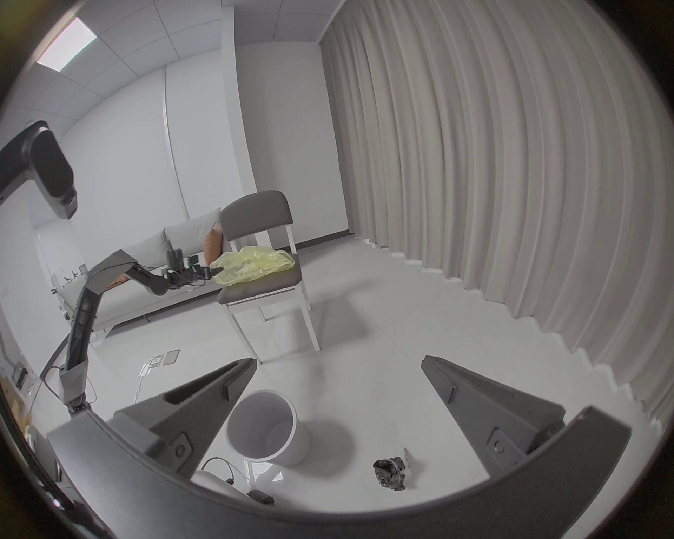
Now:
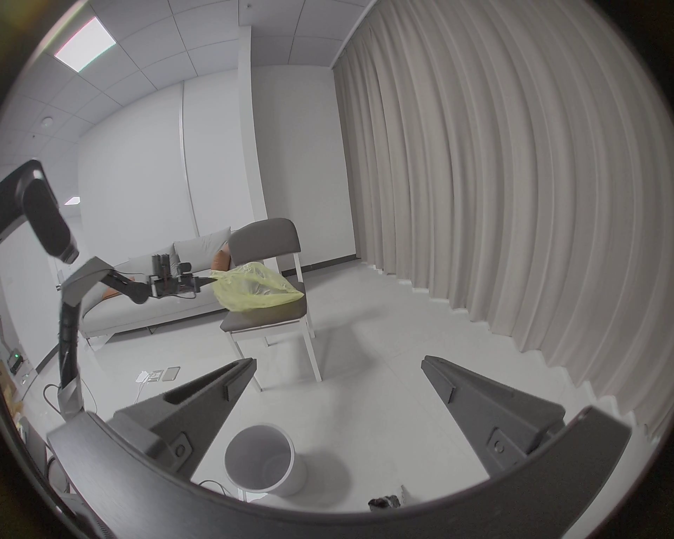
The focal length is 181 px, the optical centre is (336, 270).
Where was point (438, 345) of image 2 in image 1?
[433, 314]
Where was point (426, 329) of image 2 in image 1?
[420, 298]
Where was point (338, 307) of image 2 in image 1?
[333, 281]
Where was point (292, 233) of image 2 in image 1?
[283, 205]
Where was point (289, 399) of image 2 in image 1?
[288, 370]
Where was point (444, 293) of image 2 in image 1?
[437, 263]
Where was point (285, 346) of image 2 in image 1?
[282, 320]
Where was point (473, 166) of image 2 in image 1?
[464, 135]
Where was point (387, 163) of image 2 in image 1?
[377, 136]
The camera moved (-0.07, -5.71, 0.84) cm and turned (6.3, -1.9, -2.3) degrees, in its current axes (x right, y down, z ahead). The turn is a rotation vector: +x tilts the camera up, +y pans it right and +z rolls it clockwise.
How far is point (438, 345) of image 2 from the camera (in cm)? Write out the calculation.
In image 1: (433, 314)
Lens distortion: too large to triangulate
Depth ~ 91.3 cm
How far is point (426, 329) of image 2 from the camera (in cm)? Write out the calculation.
In image 1: (420, 298)
Lens distortion: too large to triangulate
Depth ~ 106.1 cm
